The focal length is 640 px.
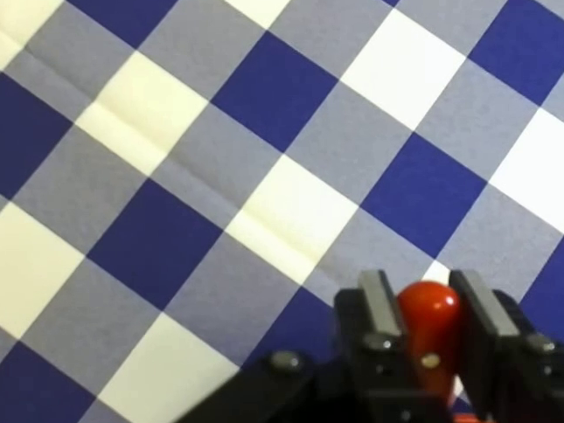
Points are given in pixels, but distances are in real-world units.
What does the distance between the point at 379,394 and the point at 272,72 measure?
0.219 meters

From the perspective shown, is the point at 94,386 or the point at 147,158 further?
the point at 147,158

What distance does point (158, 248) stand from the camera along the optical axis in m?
0.283

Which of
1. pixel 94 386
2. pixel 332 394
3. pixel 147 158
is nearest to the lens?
pixel 332 394

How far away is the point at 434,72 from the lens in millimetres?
302

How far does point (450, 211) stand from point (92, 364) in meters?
0.170

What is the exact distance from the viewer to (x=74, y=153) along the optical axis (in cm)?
29.2

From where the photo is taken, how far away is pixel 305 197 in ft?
0.947

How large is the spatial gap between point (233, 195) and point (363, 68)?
3.36 inches

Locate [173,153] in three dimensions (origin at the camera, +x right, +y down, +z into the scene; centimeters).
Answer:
(-4.9, -2.6, 29.3)

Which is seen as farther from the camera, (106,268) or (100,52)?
(100,52)

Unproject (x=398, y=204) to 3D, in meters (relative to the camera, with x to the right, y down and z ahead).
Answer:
(0.052, -0.003, 0.288)

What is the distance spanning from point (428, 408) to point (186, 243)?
0.647 feet

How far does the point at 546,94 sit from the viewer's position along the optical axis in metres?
0.301

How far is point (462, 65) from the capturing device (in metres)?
0.303

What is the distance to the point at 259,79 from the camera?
0.987 feet

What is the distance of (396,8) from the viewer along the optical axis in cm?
30.9

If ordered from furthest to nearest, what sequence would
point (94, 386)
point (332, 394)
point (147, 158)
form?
point (147, 158) > point (94, 386) > point (332, 394)

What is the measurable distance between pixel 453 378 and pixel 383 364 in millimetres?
46

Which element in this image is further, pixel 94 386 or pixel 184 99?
pixel 184 99

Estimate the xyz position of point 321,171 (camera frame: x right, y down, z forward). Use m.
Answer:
(0.018, -0.018, 0.291)

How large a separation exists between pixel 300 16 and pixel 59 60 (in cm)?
11.3

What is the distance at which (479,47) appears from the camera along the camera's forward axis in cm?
30.5
